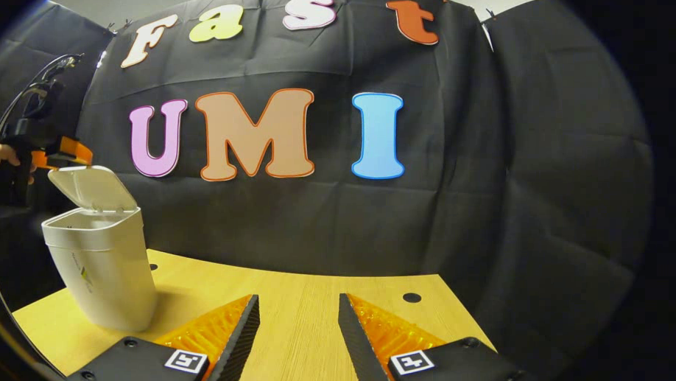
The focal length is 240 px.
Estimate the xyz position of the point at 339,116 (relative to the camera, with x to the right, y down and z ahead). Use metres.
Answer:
(0.010, -0.248, 0.686)

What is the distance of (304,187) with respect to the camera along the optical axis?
0.70m

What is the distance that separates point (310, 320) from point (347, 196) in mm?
399

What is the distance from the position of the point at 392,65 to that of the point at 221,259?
92.7 centimetres

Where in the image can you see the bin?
(103,268)

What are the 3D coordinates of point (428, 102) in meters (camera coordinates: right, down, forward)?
(0.302, -0.323, 0.700)

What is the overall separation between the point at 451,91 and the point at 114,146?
1260 mm

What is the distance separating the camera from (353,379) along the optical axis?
285 millimetres

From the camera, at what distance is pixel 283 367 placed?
0.30 m

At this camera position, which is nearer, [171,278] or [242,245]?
[171,278]

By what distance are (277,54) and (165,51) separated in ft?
1.59

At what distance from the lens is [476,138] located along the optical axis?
71.5 centimetres

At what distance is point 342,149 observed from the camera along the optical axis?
0.69 meters

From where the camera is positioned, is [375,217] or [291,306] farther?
[375,217]

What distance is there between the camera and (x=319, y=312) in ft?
1.64

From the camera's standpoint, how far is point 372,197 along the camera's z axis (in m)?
0.71

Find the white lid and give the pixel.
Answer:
(90,186)

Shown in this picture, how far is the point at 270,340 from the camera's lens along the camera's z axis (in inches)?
14.63
